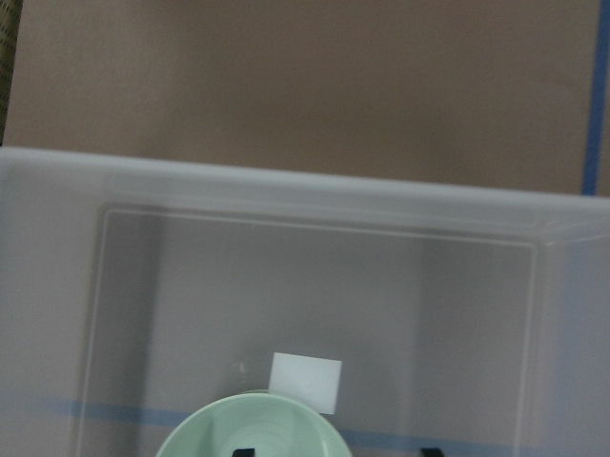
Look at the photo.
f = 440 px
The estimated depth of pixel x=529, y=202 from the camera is 8in.
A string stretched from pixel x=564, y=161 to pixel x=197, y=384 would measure 11in.
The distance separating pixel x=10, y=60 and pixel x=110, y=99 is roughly 3in.
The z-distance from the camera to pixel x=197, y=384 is 11in.
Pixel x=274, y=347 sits 11in from the camera.
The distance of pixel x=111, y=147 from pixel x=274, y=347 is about 7in.
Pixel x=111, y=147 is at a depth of 12in.
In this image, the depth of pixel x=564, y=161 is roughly 12in.
